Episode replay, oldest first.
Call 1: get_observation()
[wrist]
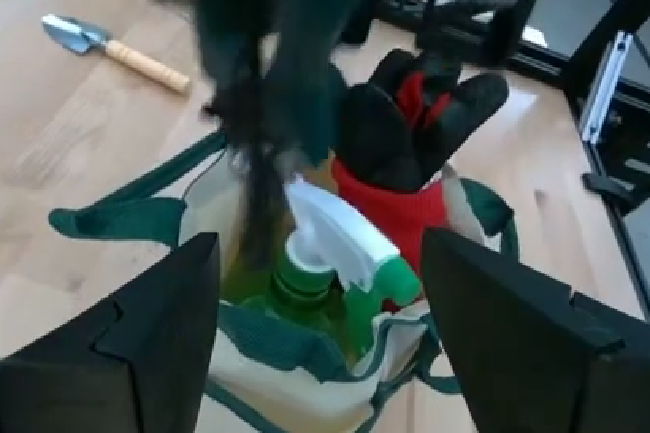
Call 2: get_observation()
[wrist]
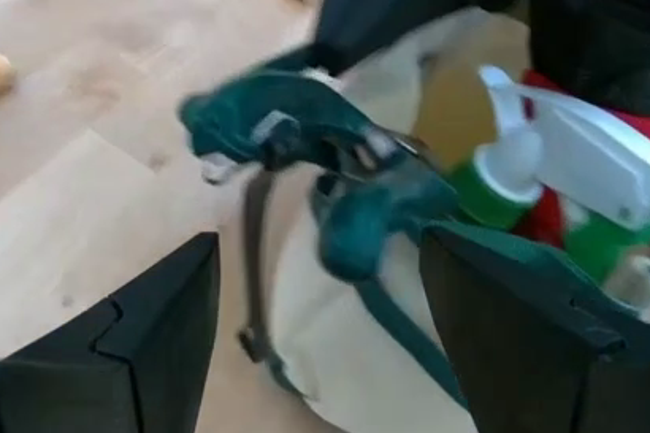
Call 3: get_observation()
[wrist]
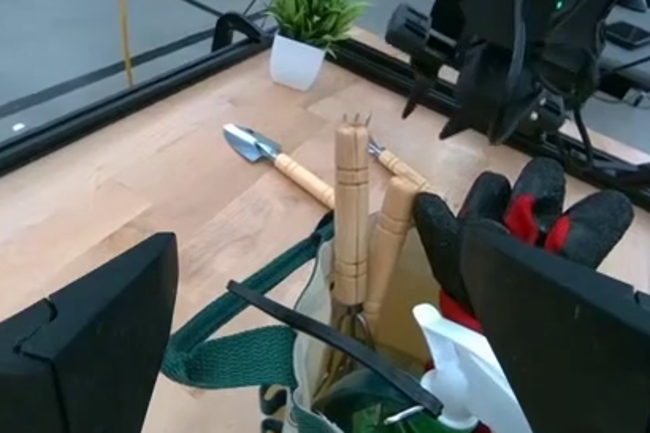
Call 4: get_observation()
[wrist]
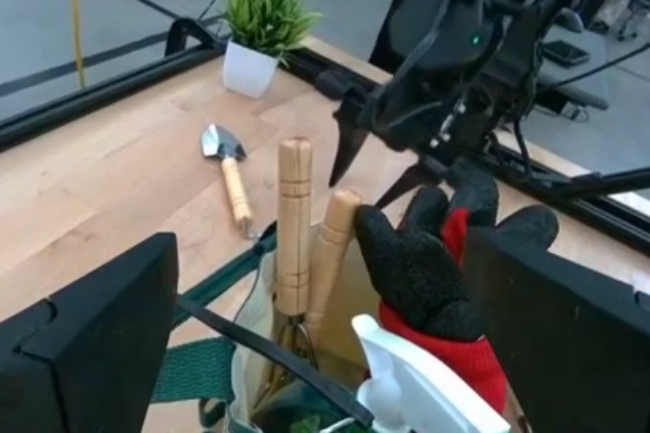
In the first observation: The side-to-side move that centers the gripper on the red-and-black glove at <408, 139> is 60 mm right.
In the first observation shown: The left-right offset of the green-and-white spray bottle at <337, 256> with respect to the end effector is 20 mm right.
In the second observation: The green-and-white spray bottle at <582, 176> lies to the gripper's right.
